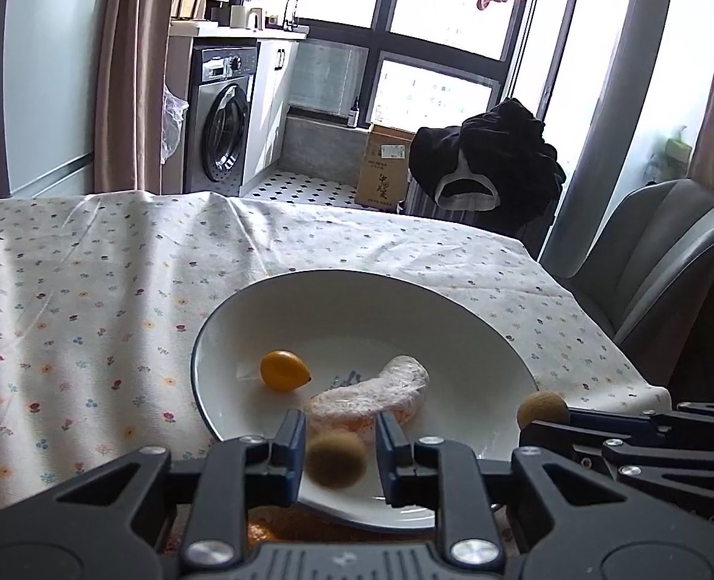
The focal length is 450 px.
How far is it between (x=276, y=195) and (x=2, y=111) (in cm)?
180.9

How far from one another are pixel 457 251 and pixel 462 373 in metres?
0.24

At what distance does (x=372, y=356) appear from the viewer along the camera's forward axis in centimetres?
30.9

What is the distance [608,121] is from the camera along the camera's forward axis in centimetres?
109.0

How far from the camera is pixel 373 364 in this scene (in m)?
0.30

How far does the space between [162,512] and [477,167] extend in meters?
1.23

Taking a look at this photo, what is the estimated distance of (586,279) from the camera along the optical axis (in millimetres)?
1212

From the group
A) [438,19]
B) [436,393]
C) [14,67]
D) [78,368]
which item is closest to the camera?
[78,368]

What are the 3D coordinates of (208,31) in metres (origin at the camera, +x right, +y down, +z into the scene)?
(-0.518, -0.934, 1.363)

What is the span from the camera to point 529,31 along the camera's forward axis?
6.936 feet

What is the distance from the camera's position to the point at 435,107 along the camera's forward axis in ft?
8.77

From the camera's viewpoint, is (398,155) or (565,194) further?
(398,155)

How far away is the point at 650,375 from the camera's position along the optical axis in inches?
42.85

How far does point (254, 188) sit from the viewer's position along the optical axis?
2441 mm

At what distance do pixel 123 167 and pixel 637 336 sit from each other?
1.37m

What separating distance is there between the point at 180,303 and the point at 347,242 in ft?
0.66

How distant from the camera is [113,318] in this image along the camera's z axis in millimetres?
291

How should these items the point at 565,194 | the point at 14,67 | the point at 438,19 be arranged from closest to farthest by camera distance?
the point at 14,67 < the point at 565,194 < the point at 438,19

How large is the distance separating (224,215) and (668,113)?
1.29m

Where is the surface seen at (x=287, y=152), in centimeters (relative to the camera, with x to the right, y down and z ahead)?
(-44.8, -89.4, 281.9)

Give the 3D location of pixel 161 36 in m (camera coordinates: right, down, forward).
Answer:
(-0.529, -0.709, 1.023)

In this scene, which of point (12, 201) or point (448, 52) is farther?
point (448, 52)

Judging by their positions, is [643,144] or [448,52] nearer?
[643,144]
